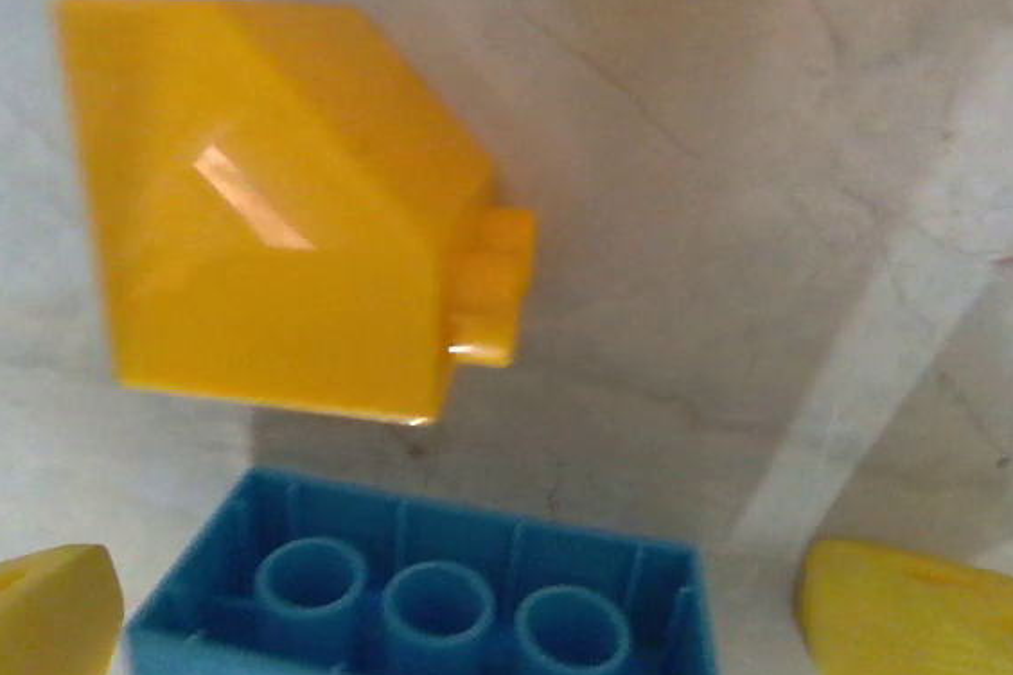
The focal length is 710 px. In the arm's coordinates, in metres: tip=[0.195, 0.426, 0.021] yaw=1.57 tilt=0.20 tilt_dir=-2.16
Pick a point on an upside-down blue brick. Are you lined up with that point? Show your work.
Upside-down blue brick: pixel (440, 616)
Spot straight below the gripper: (459, 579)
Offset right in the picture ≈ -0.001 m
Offset up in the picture ≈ -0.001 m
Picture right, in the arm's axes = (cos(yaw), sin(yaw)) = (cos(1.57), sin(1.57)) = (0.001, 1.000)
Picture up, in the arm's axes = (-sin(yaw), cos(yaw)) = (-1.000, 0.001)
Move = offset right × picture right + offset up × picture up = -0.001 × (0.001, 1.000) + (-0.001) × (-1.000, 0.001) = (0.001, -0.001) m
Goal = tip + move = (0.195, 0.426) + (0.001, -0.001) = (0.196, 0.425) m
Distance to move = √(0.001² + (-0.001)²) = 0.001 m
Lined up (within 0.02 m)? 0.001 < 0.02, so yes
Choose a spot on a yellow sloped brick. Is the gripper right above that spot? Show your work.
Yellow sloped brick: pixel (279, 203)
Spot straight below the gripper: (459, 579)
Offset right in the picture ≈ -0.008 m
Offset up in the picture ≈ 0.054 m
Picture right, in the arm's axes = (cos(yaw), sin(yaw)) = (cos(1.57), sin(1.57)) = (0.001, 1.000)
Picture up, in the arm's axes = (-sin(yaw), cos(yaw)) = (-1.000, 0.001)
Move = offset right × picture right + offset up × picture up = -0.008 × (0.001, 1.000) + 0.054 × (-1.000, 0.001) = (-0.054, -0.008) m
Goal = tip + move = (0.195, 0.426) + (-0.054, -0.008) = (0.141, 0.418) m
Distance to move = √((-0.054)² + (-0.008)²) = 0.055 m
Lined up (within 0.02 m)? 0.055 ≥ 0.02, so no
